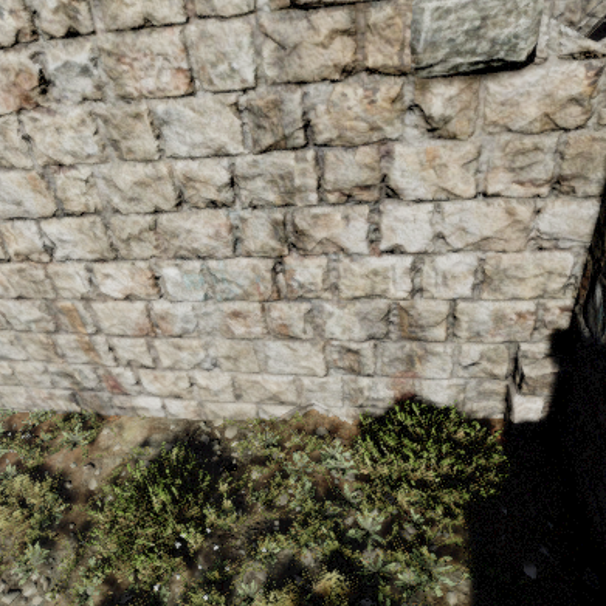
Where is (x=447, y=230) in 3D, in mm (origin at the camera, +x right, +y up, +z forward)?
(1084, 586, 3908)

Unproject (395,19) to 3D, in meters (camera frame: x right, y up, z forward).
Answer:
(0.57, 1.77, 2.96)

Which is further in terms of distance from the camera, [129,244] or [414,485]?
[414,485]

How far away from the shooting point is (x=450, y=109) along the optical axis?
3.30m

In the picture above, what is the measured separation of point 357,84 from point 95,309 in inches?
129

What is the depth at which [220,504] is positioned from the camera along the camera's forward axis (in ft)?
16.2

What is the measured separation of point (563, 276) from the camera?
4.10 meters

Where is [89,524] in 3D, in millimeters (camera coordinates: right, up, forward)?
(-2127, -2149, 4960)

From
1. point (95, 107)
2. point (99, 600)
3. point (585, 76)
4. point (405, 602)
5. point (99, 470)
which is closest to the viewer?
point (585, 76)

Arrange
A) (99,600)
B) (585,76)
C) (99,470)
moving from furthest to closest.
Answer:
(99,470) → (99,600) → (585,76)

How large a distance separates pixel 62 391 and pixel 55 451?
671mm

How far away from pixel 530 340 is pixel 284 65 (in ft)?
10.2

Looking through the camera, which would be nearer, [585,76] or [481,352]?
[585,76]

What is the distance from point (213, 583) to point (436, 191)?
3.68 m

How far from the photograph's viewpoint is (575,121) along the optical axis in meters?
3.31

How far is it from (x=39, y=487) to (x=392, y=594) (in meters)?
3.65

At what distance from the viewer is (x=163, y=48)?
315cm

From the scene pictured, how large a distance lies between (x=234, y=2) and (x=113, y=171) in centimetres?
163

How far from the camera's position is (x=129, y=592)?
14.5 ft

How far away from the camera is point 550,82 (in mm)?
3161

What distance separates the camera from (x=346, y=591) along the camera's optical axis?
4098mm

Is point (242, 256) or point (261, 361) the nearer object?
point (242, 256)

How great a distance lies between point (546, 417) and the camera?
484 cm
